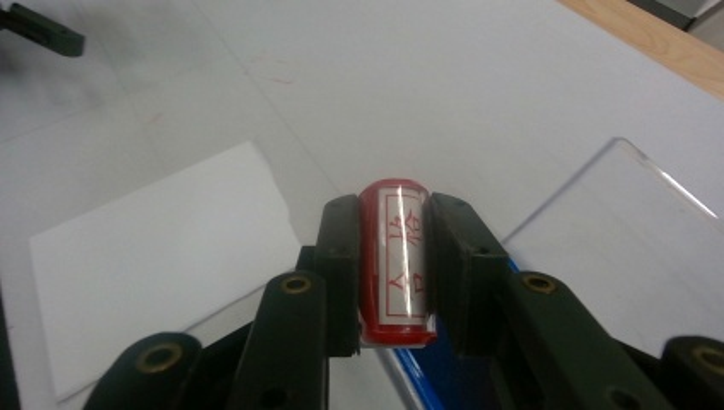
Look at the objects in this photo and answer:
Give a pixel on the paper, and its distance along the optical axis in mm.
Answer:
[161,263], 221 mm

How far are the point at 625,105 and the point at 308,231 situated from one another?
0.270m

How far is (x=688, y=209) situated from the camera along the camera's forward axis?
9.60 inches

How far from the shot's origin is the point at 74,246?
22.7 centimetres

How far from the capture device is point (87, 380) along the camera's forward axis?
0.619ft

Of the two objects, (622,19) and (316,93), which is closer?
(316,93)

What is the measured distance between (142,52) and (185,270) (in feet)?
0.727

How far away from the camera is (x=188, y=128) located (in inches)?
10.98

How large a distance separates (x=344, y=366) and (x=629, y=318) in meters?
0.161

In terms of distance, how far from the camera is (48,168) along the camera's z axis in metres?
0.258

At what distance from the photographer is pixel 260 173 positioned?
0.256m

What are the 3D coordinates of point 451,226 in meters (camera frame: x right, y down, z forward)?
(0.020, 0.005, 0.084)

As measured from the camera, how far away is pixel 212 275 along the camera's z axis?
218mm

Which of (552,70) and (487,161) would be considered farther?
(552,70)

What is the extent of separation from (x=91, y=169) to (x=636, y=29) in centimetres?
50.4

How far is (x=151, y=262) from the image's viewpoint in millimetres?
222

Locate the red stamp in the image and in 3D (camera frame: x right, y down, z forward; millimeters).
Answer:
(393, 257), at (8, 13, 89)

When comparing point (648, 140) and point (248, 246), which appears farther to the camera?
point (648, 140)

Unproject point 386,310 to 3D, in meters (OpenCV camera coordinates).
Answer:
(0.006, 0.024, 0.084)
